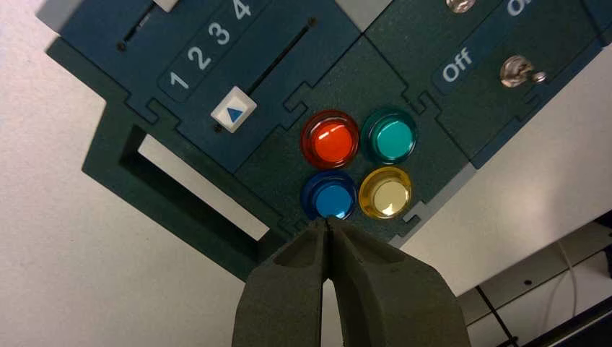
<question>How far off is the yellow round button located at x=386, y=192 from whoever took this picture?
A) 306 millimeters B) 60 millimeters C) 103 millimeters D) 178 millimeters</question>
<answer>D)</answer>
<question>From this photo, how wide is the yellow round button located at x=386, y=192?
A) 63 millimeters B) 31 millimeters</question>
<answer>B)</answer>
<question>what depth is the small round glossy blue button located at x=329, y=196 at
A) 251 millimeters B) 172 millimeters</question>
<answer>B)</answer>
